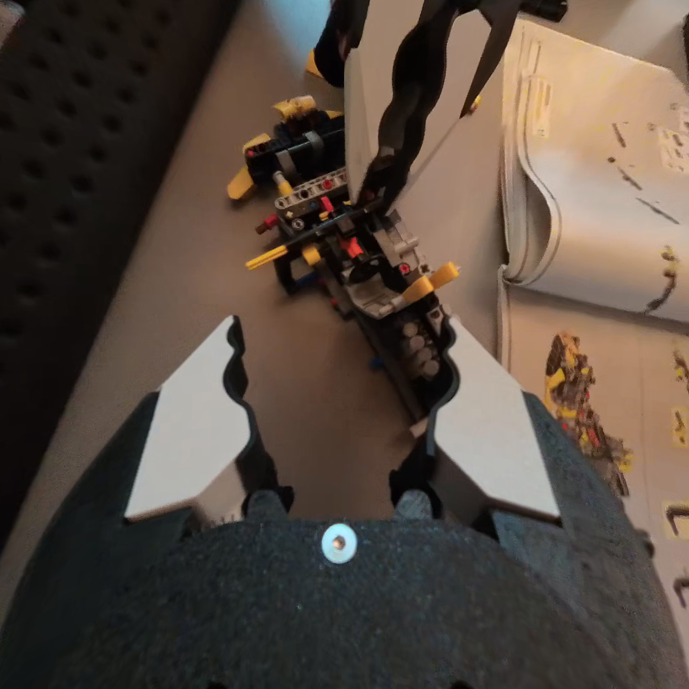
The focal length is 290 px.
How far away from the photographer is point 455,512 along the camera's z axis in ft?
0.22

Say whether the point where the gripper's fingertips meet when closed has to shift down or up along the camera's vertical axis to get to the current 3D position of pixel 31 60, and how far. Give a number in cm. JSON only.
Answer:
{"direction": "up", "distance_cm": 15.1}

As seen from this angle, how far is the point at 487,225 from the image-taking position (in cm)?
22.9

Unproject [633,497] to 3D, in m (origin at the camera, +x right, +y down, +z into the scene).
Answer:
(0.207, 0.110, 0.207)

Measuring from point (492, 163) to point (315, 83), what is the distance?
0.511ft

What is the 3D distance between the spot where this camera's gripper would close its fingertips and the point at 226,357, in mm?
68

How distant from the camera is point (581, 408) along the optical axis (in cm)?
21.2

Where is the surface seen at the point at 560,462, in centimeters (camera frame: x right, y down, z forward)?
(5.0, 2.7, 6.7)

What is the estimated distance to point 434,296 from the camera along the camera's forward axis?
0.16 meters

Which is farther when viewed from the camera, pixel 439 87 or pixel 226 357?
pixel 439 87

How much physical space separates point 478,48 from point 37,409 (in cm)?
29.3

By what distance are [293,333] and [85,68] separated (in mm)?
200

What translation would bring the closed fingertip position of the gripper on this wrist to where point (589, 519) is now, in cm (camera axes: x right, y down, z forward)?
(4.9, 4.9, -9.6)

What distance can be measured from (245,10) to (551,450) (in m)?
0.35

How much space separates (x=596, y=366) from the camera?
218 mm

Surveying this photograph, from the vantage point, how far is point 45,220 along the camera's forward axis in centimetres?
15.6

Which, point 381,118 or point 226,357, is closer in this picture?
point 226,357

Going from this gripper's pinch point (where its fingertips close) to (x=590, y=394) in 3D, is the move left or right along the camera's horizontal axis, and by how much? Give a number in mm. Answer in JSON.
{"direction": "right", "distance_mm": 183}

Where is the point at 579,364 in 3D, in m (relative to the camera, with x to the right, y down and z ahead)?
(0.175, 0.015, 0.216)

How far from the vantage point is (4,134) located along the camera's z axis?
0.16 metres

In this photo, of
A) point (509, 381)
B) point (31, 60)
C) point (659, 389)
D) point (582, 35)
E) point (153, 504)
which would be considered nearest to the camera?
point (153, 504)

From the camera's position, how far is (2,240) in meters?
0.15

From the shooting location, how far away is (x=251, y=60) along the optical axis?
21.8 cm

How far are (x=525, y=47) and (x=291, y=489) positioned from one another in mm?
423

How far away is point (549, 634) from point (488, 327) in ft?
0.65

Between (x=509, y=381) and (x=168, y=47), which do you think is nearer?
(x=509, y=381)

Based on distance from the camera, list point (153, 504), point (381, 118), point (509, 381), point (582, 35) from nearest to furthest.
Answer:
point (153, 504), point (509, 381), point (381, 118), point (582, 35)
